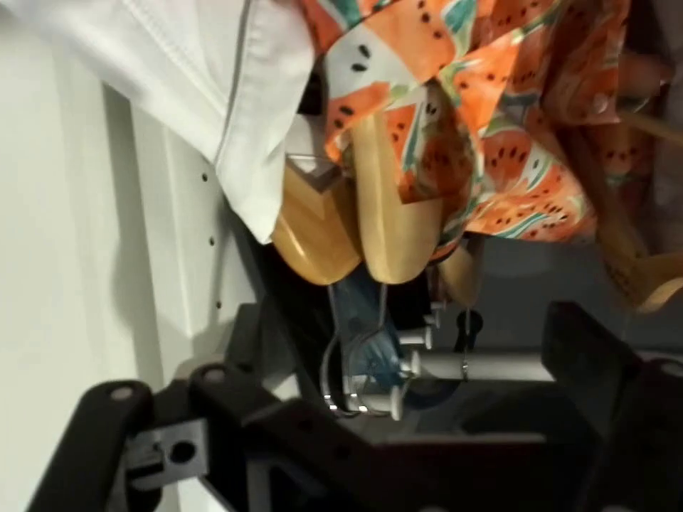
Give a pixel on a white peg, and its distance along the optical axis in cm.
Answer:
(394, 404), 33.0 cm

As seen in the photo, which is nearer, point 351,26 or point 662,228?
point 351,26

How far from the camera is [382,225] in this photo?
0.937ft

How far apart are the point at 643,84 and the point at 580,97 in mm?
43

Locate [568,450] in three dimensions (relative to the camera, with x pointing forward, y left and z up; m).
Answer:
(0.096, -0.040, -0.035)

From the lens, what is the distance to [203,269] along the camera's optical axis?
24.6cm

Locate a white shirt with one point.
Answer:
(262,127)

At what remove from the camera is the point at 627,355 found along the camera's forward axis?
132mm

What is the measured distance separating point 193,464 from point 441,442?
55mm

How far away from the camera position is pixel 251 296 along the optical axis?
0.29 m

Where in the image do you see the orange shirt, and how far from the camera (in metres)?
[486,93], 0.297 metres

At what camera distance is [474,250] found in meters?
0.50

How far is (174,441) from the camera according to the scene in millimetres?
110

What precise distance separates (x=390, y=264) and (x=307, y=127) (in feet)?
0.29

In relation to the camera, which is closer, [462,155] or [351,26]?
[351,26]

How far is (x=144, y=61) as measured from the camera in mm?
184

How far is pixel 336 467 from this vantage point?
8.0cm

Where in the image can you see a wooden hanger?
(399,238)

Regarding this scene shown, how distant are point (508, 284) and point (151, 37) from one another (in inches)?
24.46

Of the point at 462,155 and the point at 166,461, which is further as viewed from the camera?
the point at 462,155

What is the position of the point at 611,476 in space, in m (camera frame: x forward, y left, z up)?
(0.078, -0.039, -0.032)
